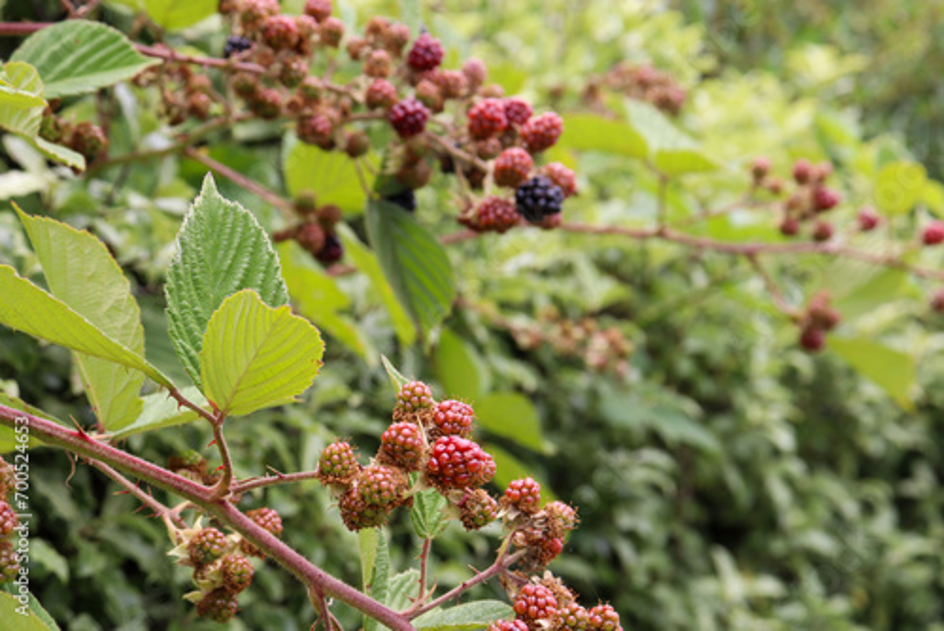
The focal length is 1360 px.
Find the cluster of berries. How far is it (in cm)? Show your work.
Location: (414, 454)
Opposite edges: (323, 482), (482, 450)
Size in the image = sqrt((482 - 323)**2 + (482 - 450)**2) = 162 px
True size ~ 4.2 cm
Depth = focal length * true size / size in the image = 1360 * 4.2 / 162 = 35.3 cm
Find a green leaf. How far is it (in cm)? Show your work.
Location: (99, 306)
Opposite edges: (57, 221), (133, 420)
Size in the image = sqrt((133 - 57)**2 + (420 - 221)**2) = 213 px
True size ~ 5.8 cm
Depth = focal length * true size / size in the image = 1360 * 5.8 / 213 = 37.0 cm
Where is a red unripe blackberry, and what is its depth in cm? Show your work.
Location: (459, 463)
Opposite edges: (429, 460), (493, 469)
Size in the image = sqrt((493 - 429)**2 + (469 - 460)**2) = 65 px
True size ~ 1.7 cm
Depth = focal length * true size / size in the image = 1360 * 1.7 / 65 = 35.6 cm
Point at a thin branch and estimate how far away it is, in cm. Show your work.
Location: (469, 584)
Opposite edges: (408, 618), (525, 550)
Size in the image = sqrt((525 - 408)**2 + (618 - 550)**2) = 135 px
True size ~ 3.5 cm
Depth = focal length * true size / size in the image = 1360 * 3.5 / 135 = 35.3 cm
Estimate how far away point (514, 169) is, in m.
0.467
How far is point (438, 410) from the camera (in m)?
0.358
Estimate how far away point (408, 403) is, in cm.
35.7
